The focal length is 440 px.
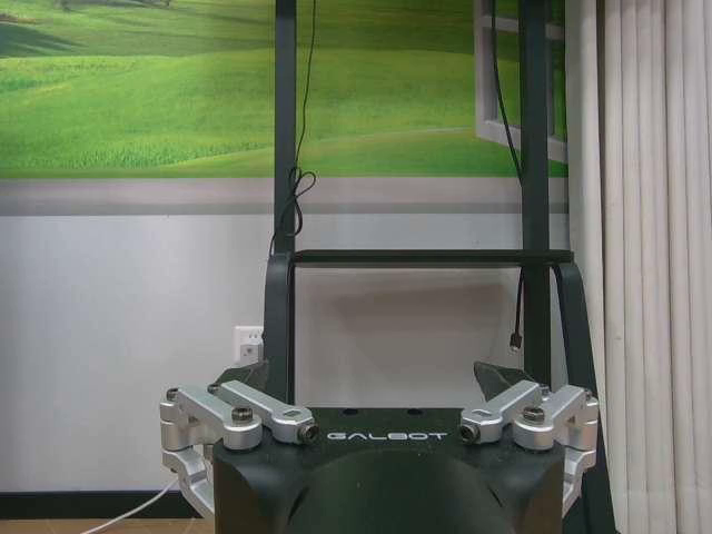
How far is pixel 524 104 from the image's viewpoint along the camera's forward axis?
3.083ft

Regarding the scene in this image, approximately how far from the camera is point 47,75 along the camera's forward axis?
1017 millimetres

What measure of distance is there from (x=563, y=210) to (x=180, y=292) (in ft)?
3.026

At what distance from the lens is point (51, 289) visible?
1.008 meters

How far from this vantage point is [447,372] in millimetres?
1022

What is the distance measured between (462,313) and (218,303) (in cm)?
56.9

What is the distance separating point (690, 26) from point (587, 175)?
1.212 ft

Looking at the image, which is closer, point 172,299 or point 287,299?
point 287,299

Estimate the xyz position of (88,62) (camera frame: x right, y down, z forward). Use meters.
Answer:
(-0.615, -0.489, 1.020)

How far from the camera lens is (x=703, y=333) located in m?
0.880

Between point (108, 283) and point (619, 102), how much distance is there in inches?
46.82

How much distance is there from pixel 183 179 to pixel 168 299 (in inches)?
11.14

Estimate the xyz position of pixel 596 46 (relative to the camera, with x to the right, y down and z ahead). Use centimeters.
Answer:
(53.3, -48.4, 93.0)

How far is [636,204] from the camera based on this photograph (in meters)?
0.887

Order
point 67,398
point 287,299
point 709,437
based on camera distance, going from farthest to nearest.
point 67,398
point 709,437
point 287,299

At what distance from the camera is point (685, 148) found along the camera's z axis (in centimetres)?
89.0

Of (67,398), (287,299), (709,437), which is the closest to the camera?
(287,299)

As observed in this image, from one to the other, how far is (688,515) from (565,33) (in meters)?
1.067

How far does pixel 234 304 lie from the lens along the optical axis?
1014mm

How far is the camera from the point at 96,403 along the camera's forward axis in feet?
3.297

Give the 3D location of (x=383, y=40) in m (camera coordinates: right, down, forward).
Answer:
(0.080, -0.547, 1.033)

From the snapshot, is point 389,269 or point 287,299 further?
point 389,269

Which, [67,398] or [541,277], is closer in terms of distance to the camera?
[541,277]
